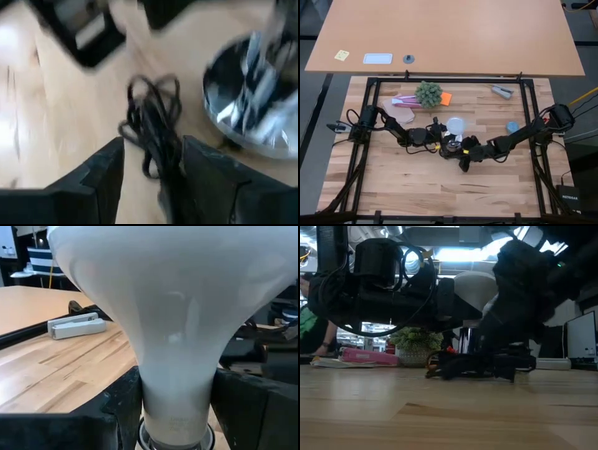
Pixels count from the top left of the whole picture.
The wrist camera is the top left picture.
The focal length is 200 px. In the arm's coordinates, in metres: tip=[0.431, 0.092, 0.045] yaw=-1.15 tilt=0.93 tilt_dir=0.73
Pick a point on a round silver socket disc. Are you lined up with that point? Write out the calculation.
Round silver socket disc: at (261, 118)
Going straight down, the gripper lands at: (174, 165)
Offset right in the image ≈ 0.059 m
Offset up in the image ≈ 0.023 m
Image right, in the arm's axes = (cos(yaw), sin(yaw)) = (cos(-1.15), sin(-1.15)) = (0.408, -0.913)
Image up, in the arm's axes = (-sin(yaw), cos(yaw)) = (0.913, 0.408)
Move = offset right × image right + offset up × image up = 0.059 × (0.408, -0.913) + 0.023 × (0.913, 0.408) = (0.045, -0.044) m
Goal = tip + move = (0.431, 0.092) + (0.045, -0.044) = (0.476, 0.048) m
Distance to move = √(0.045² + (-0.044)²) = 0.063 m
Lined up (within 0.02 m)? 0.063 ≥ 0.02, so no
